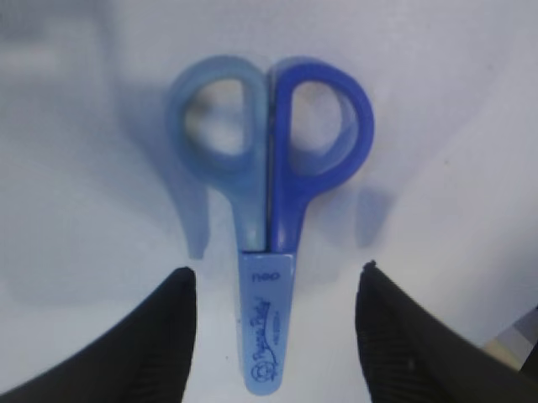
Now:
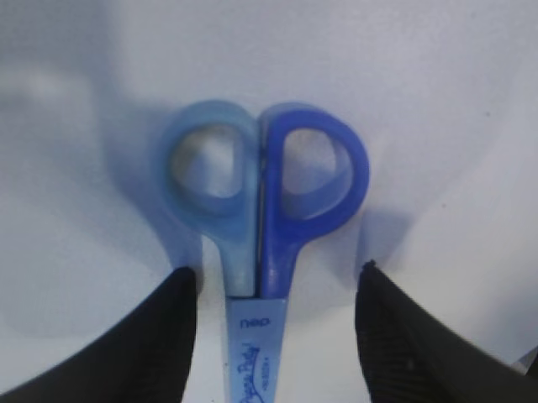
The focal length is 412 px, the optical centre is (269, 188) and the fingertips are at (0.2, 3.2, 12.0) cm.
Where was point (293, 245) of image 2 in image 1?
[301, 200]
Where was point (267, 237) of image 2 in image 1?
[277, 192]
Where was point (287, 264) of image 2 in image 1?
[295, 219]
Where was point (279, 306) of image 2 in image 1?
[288, 262]
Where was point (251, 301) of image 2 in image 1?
[262, 256]
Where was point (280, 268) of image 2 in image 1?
[289, 223]
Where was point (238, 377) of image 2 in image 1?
[250, 331]
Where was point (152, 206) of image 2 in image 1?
[166, 163]
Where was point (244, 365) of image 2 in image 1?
[256, 319]
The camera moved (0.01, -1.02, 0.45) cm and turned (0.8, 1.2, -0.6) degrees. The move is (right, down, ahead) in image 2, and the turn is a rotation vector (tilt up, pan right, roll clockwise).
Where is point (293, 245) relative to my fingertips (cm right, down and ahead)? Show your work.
Match in image 1: (301, 200)
Lens distortion: small
With the camera's turn undone = (301, 200) rotated by (-0.8, -1.2, 0.6) degrees = (292, 206)
Parallax in y = 206 - 245 = -39 px
Pixels from centre = 206 - 188 = 18 px
Depth = (focal length * move down - pixels from centre * move ahead) / parallax = (412 * (-1.02) - 18 * 0.45) / (-39) = (-420.24 - 8.1) / (-39) = -428.34 / (-39) = 11.0 cm
Right of the camera = (x - centre x) * depth / focal length = (293 - 269) * 11.0 / 412 = 0.6 cm
Down from the camera = (y - centre y) * depth / focal length = (245 - 188) * 11.0 / 412 = 1.5 cm
From the fingertips = (right, down, depth) - fingertips = (0.6, 1.5, 11.0) - (0.2, 3.2, 12.0) = (0.4, -1.7, -1.0) cm
Between the fingers? no
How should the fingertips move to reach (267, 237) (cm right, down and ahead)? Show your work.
Match in image 1: (277, 192)
Lens distortion: small
With the camera's turn undone = (277, 192) rotated by (-0.8, -1.2, 0.6) degrees = (268, 198)
Parallax in y = 198 - 237 = -39 px
Pixels from centre = 198 - 188 = 10 px
Depth = (focal length * move down - pixels from centre * move ahead) / parallax = (412 * (-1.02) - 10 * 0.45) / (-39) = (-420.24 - 4.5) / (-39) = -424.74 / (-39) = 10.9 cm
Right of the camera = (x - centre x) * depth / focal length = (267 - 269) * 10.9 / 412 = -0.1 cm
Down from the camera = (y - centre y) * depth / focal length = (237 - 188) * 10.9 / 412 = 1.3 cm
From the fingertips = (right, down, depth) - fingertips = (-0.1, 1.3, 10.9) - (0.2, 3.2, 12.0) = (-0.3, -1.9, -1.1) cm
Between the fingers? no
